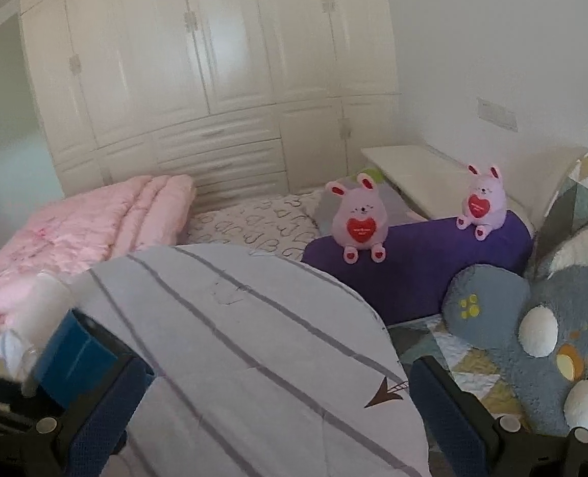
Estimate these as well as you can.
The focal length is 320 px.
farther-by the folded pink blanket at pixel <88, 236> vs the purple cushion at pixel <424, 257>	337 mm
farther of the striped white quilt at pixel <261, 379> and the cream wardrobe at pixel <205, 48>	The cream wardrobe
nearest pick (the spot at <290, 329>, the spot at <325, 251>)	The spot at <290, 329>
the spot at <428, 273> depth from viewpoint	615 mm
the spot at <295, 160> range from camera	1941 mm
